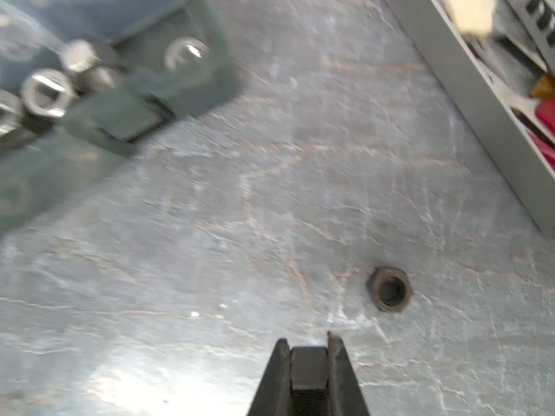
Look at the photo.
Judging from the image, how far is pixel (259, 96) from pixel (336, 133)?
a. 0.335 m
b. 0.176 m
c. 0.093 m
d. 0.049 m
-> d
How far is pixel (259, 96) from where the picture was taken?
a. 0.738 m
b. 0.267 m
c. 0.444 m
d. 0.161 m
-> d
How far is pixel (316, 245) from where the picture was taken?
a. 0.084 m
b. 0.154 m
-> b
the depth at pixel (423, 381)?
a. 0.429 m
b. 0.250 m
c. 0.085 m
d. 0.146 m
-> d
